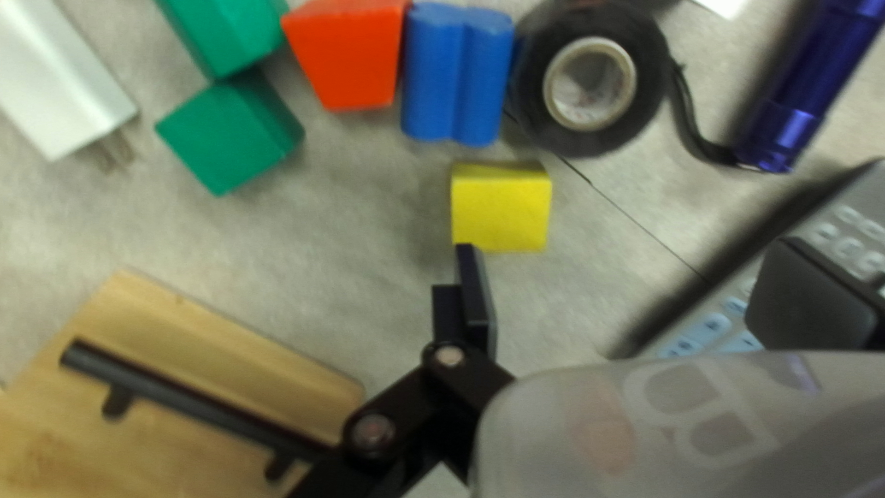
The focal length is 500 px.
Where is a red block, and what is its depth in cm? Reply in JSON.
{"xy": [342, 32], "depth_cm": 16.0}
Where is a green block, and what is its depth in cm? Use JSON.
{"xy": [232, 132], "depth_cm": 19.5}
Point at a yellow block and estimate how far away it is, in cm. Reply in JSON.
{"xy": [502, 191], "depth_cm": 20.0}
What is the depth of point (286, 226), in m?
0.254
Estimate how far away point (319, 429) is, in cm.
26.9
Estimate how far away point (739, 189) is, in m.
0.228
